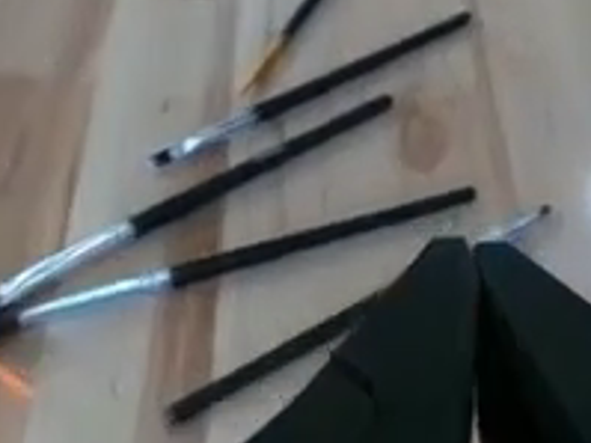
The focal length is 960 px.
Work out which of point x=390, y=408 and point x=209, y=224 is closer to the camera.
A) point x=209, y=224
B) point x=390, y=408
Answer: B) point x=390, y=408
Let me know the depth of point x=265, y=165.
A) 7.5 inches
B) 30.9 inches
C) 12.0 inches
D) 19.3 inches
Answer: C) 12.0 inches
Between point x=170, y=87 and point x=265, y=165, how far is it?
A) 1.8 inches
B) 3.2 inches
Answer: A) 1.8 inches
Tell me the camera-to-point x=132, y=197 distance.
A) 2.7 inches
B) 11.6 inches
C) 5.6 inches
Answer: B) 11.6 inches
